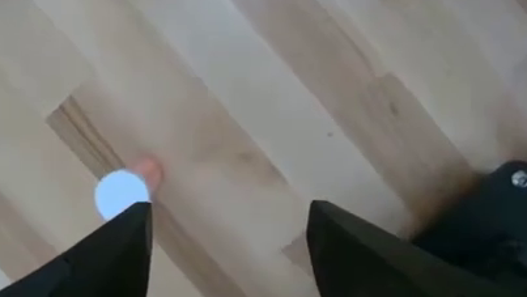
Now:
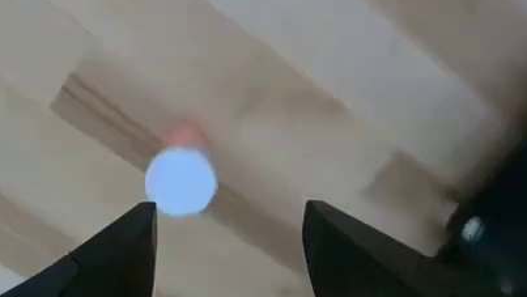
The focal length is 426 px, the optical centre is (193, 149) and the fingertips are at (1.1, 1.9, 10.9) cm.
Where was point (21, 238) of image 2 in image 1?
out of view
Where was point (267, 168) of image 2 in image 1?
[209, 209]
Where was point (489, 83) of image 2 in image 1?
[403, 183]
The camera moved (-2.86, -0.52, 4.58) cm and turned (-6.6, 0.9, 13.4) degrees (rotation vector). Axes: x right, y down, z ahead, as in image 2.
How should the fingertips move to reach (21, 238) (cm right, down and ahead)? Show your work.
Same point in image 1: out of view, so can't triangulate
Depth by eye ≈ 23.3 cm
Right of the camera = (x - centre x) * depth / focal length = (21 - 193) * 23.3 / 426 = -9.4 cm
Down from the camera = (y - centre y) * depth / focal length = (238 - 149) * 23.3 / 426 = 4.9 cm
From the fingertips = (right, down, depth) - fingertips = (-9.4, 4.9, 23.3) - (1.1, 1.9, 10.9) = (-10.5, 3.0, 12.4) cm
Is that point where the fingertips would close? no
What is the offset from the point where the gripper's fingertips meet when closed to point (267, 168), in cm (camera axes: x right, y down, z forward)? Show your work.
Same point in image 1: (209, 209)
Lens distortion: small
Corrected for the turn = (209, 209) rotated by (6.6, -0.9, -13.4) degrees = (210, 155)
Shift in x = 210 - 267 = -57 px
Pixels from centre = 210 - 193 = 17 px
Depth = (focal length * move right - pixels from centre * move ahead) / shift = (426 * (-2.86) - 17 * 4.58) / (-57) = (-1218.36 - 77.86) / (-57) = -1296.22 / (-57) = 22.7 cm
Right of the camera = (x - centre x) * depth / focal length = (267 - 193) * 22.7 / 426 = 3.9 cm
Down from the camera = (y - centre y) * depth / focal length = (168 - 149) * 22.7 / 426 = 1.0 cm
From the fingertips = (right, down, depth) - fingertips = (3.9, 1.0, 22.7) - (1.1, 1.9, 10.9) = (2.8, -0.9, 11.8) cm
Is that point where the fingertips would close? no
